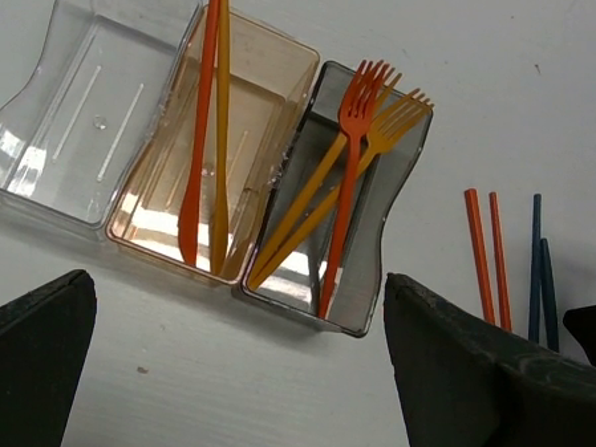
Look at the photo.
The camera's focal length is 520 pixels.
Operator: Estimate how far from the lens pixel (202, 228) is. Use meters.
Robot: roughly 0.350 m
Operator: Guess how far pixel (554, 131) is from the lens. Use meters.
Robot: roughly 0.460 m
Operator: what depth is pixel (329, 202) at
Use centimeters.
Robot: roughly 34.7 cm
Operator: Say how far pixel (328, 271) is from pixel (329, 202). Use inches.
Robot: roughly 1.8 in
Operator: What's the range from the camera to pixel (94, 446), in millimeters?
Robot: roughly 312 mm
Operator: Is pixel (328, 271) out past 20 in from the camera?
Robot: no
